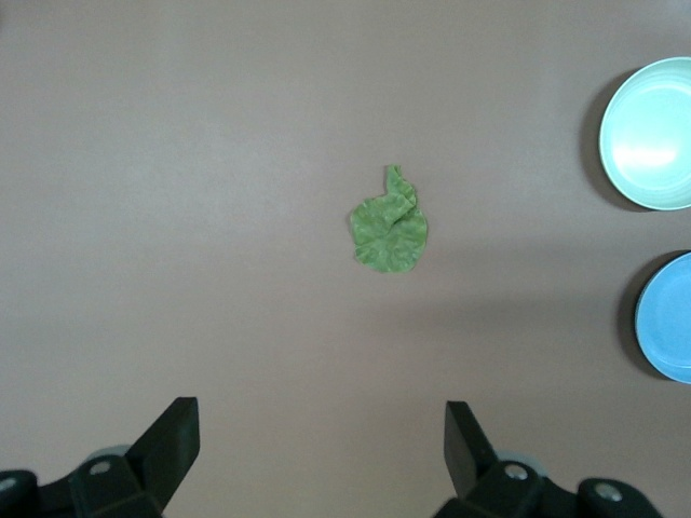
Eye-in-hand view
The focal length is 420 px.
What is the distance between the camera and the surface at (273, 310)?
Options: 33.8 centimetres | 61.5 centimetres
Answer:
61.5 centimetres
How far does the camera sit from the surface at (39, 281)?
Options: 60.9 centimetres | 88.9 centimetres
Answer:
60.9 centimetres
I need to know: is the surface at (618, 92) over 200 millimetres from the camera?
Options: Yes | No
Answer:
Yes
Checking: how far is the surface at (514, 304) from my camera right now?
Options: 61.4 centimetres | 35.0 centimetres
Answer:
61.4 centimetres
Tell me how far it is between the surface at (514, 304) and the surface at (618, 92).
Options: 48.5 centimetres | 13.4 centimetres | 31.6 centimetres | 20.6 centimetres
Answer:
31.6 centimetres
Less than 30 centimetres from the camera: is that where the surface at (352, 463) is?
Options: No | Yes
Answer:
No
